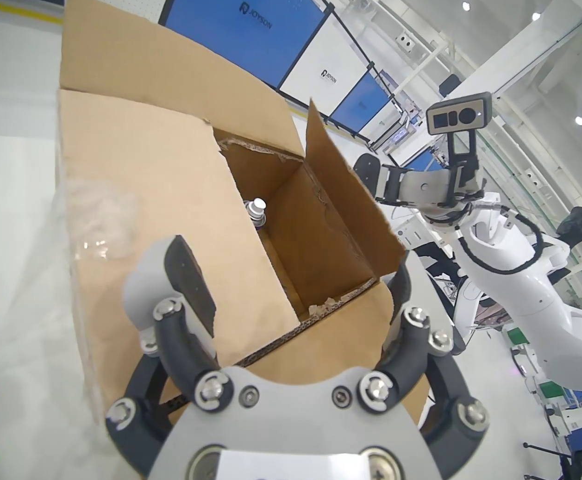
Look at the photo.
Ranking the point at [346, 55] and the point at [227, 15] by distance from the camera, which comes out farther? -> The point at [346, 55].
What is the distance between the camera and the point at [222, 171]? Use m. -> 0.20m.
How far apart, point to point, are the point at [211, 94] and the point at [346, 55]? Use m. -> 3.68m.
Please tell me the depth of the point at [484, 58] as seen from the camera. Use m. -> 4.16m.
